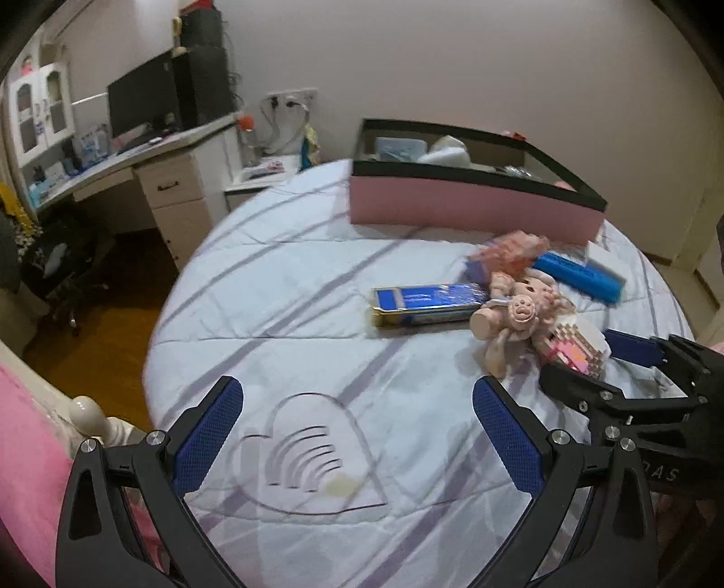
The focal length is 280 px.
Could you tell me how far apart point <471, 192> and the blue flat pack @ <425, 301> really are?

12 cm

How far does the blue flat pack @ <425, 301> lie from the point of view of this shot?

16 cm

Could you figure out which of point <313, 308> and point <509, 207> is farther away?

Point <509, 207>

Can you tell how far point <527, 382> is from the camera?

13 cm

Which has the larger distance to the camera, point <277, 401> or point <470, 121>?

Point <470, 121>

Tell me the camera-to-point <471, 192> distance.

21 cm

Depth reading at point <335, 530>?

8 cm

